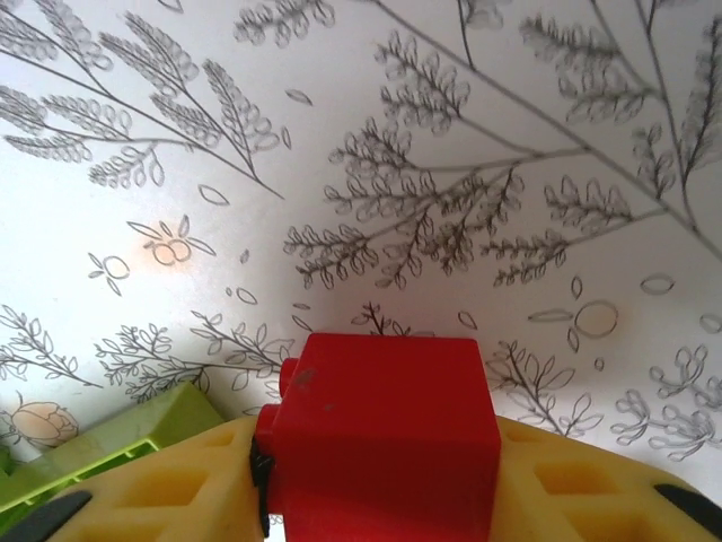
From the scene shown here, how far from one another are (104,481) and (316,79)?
0.248ft

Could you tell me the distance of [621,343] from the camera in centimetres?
9.8

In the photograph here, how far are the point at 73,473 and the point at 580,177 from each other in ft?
0.402

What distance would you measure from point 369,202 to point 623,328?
0.062 meters

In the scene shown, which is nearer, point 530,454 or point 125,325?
point 530,454

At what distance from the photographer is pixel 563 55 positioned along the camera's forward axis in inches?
3.04

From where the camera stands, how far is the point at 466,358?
9.3cm

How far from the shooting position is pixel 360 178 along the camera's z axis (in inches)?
3.48

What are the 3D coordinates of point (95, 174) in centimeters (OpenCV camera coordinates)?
(-5.7, -2.0, 9.2)

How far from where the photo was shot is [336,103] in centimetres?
8.3

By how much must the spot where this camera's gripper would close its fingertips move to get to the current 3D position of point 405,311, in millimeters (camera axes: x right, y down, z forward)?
(8, -27, 5)

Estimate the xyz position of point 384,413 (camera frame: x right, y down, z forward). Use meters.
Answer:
(0.004, 0.025, 0.078)

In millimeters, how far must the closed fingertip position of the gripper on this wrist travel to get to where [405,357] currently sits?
19

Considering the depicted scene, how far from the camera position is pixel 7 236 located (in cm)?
10.0

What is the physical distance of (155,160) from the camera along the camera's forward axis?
0.296ft

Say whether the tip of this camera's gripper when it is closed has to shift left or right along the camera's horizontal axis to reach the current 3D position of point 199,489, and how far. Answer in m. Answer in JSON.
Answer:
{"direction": "left", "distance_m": 0.026}

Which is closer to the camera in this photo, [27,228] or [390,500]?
[390,500]

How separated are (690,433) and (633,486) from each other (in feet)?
0.194

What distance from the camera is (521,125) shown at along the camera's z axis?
0.082 meters

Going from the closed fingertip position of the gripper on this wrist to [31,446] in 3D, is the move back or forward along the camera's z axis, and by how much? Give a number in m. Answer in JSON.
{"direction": "forward", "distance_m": 0.032}

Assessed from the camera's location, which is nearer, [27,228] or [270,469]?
[270,469]

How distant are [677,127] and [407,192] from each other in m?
0.051

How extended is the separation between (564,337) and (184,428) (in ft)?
0.287

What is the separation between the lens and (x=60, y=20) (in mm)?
82

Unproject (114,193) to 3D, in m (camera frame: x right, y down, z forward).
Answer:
(-0.054, -0.017, 0.094)
